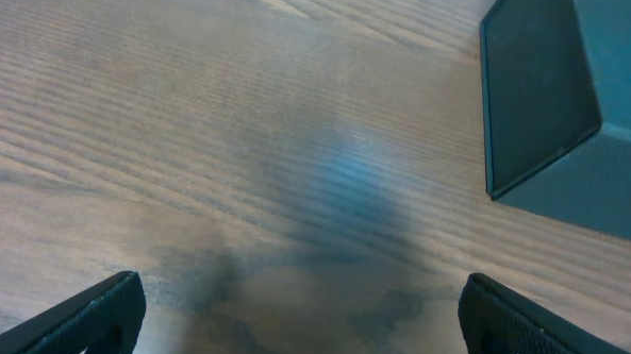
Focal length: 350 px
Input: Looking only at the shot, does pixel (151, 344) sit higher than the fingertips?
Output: no
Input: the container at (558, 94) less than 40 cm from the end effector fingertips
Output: yes
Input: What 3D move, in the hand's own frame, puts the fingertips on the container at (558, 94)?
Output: 13.9 cm to the right; 2.8 cm up; 11.3 cm forward
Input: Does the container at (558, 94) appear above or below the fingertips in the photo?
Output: above
